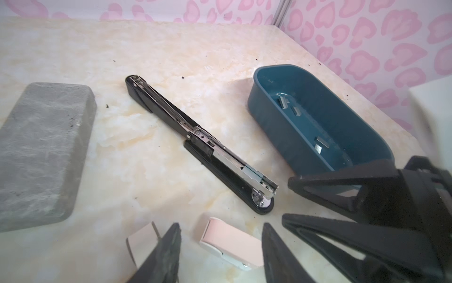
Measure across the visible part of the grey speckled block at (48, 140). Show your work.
Physical size: about 16.2 cm
Edge pixels: (48, 83), (48, 223)
Size in pixels = 223 - 83 = 140 px
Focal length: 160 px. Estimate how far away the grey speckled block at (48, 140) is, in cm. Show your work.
Depth = focal length * physical size / size in pixels = 160 * 16.2 / 140 = 18.5 cm
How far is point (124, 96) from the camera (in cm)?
26.7
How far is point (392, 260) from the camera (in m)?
0.086
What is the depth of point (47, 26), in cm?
31.8
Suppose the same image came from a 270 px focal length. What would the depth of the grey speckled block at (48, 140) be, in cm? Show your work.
Depth = focal length * physical size / size in pixels = 270 * 16.2 / 140 = 31.2 cm
